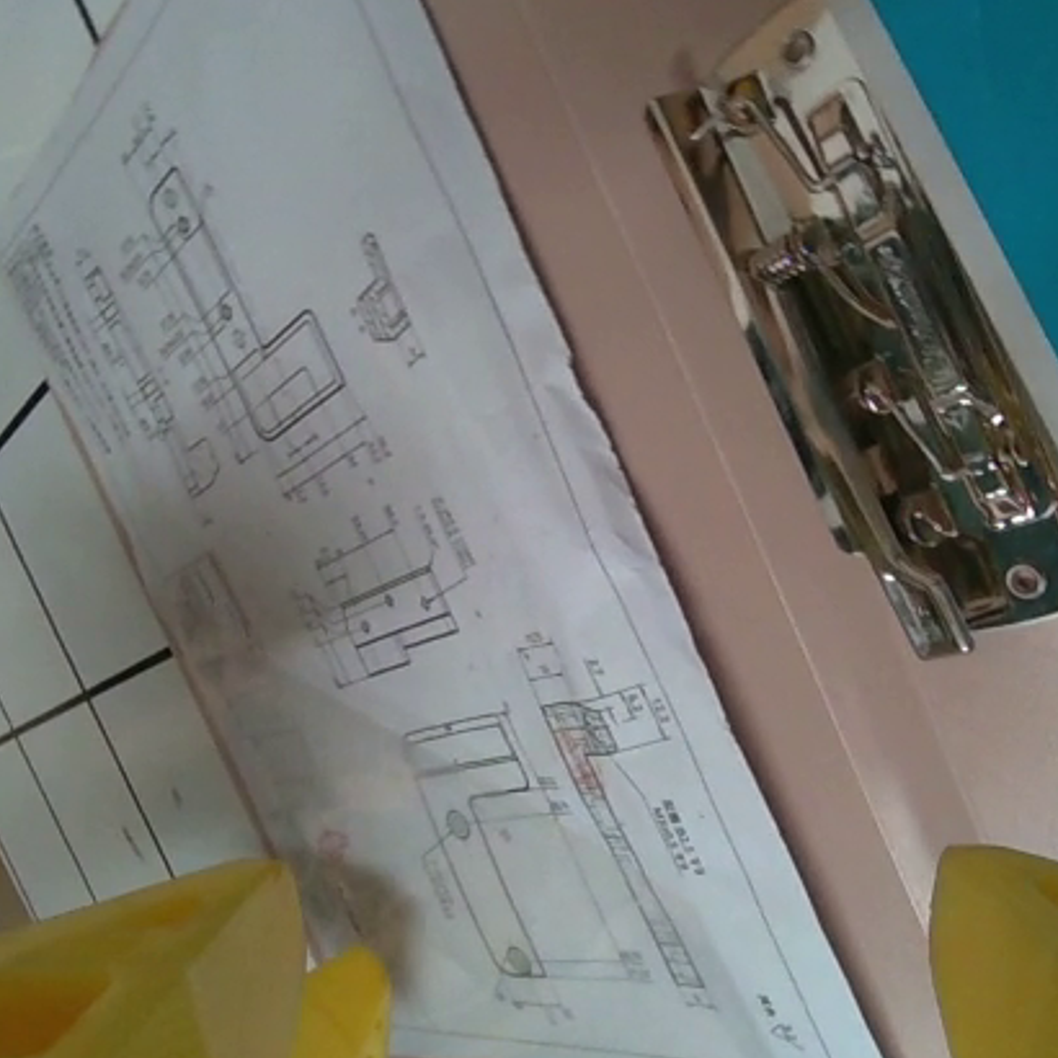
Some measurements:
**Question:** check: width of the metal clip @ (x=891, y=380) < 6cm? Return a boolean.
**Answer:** true

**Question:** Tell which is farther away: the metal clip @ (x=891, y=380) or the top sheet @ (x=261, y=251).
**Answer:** top sheet

